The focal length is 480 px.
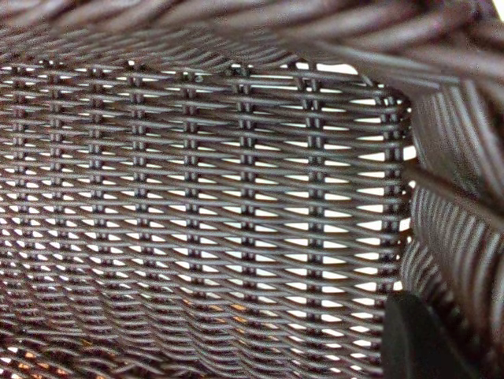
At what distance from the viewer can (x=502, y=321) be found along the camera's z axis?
103mm

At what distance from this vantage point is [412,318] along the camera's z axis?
0.349 feet

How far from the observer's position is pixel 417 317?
4.21 inches

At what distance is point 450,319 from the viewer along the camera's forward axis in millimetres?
125

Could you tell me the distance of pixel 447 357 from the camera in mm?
92
